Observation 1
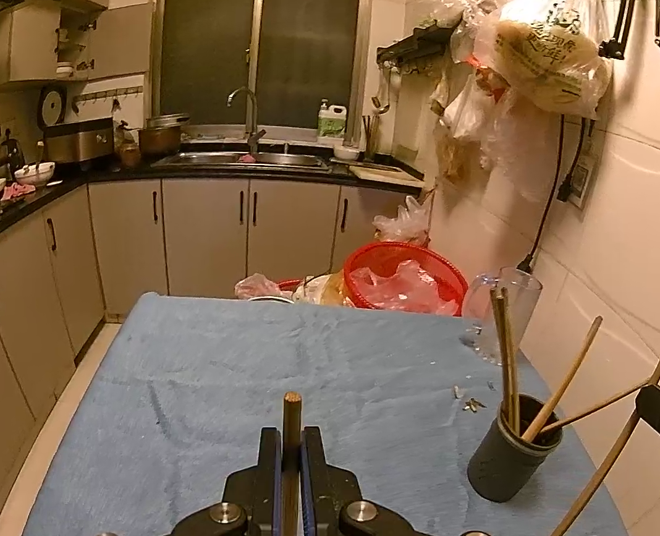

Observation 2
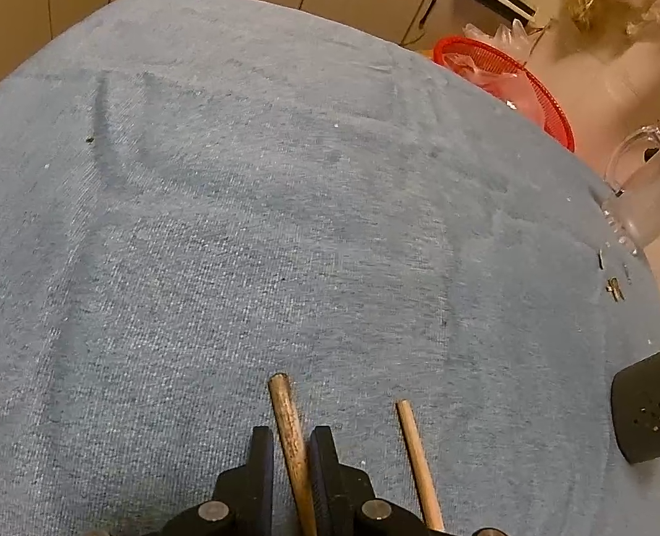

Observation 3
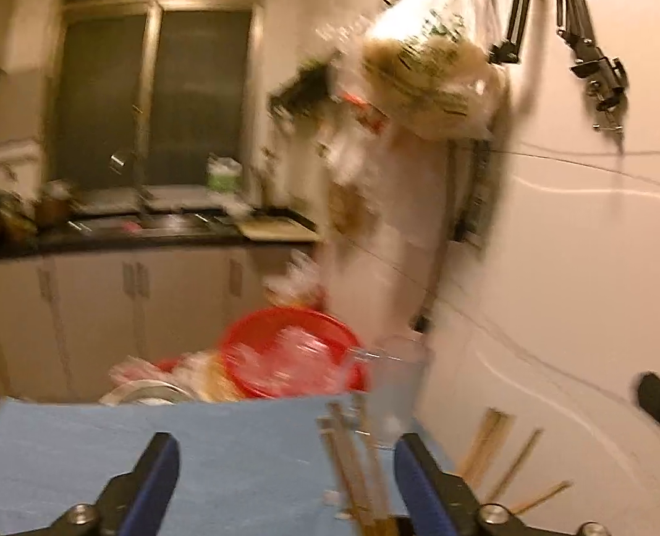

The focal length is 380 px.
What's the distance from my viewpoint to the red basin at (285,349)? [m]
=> 0.81m
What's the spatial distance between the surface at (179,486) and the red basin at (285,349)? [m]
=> 0.46m
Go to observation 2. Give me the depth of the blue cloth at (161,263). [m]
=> 0.13m
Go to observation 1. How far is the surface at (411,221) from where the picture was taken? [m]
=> 1.34m
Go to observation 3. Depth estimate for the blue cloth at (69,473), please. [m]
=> 0.34m
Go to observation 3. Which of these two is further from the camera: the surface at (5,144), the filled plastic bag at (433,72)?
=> The surface at (5,144)
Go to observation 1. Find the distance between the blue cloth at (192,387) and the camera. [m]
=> 0.43m
